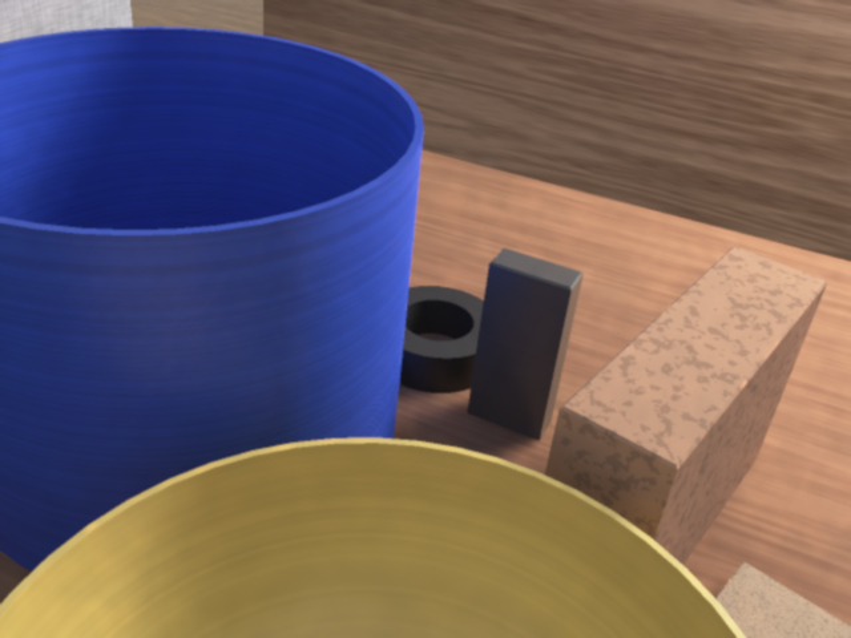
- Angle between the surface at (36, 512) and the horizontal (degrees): 89
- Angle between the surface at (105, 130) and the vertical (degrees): 0
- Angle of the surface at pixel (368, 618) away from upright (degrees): 40
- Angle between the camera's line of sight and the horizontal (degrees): 34
